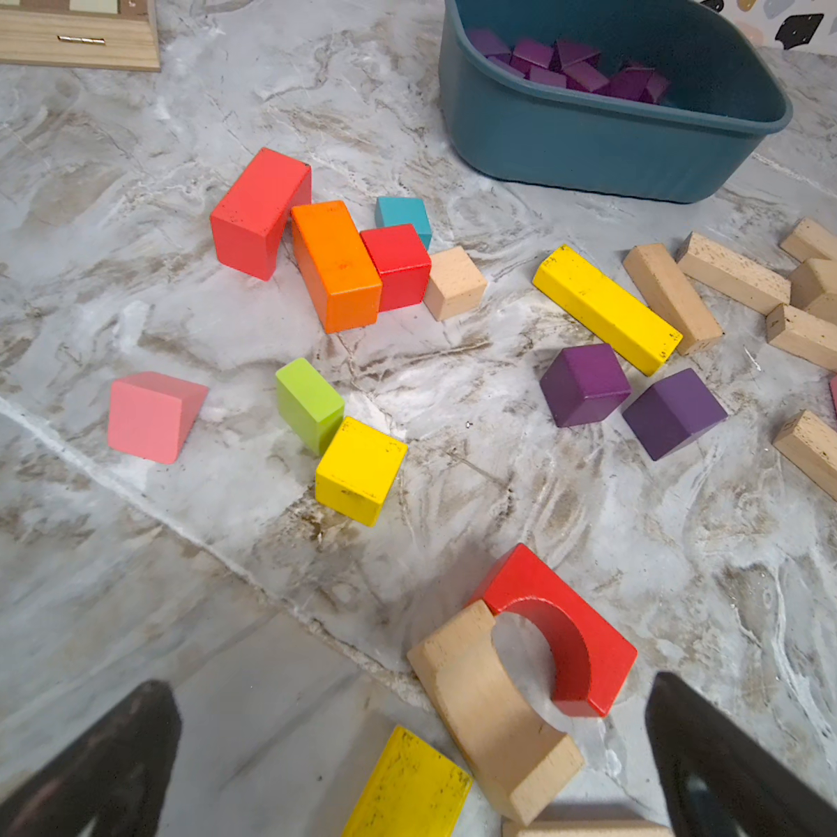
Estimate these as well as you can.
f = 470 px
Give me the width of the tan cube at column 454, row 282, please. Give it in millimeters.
About 32 mm
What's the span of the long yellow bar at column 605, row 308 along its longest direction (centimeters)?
About 9 cm
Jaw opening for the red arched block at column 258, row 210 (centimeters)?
About 3 cm
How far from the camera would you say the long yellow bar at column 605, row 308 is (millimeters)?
About 276 mm
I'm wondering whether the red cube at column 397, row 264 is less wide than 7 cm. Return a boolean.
True
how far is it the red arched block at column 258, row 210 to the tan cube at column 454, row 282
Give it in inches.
About 4 in
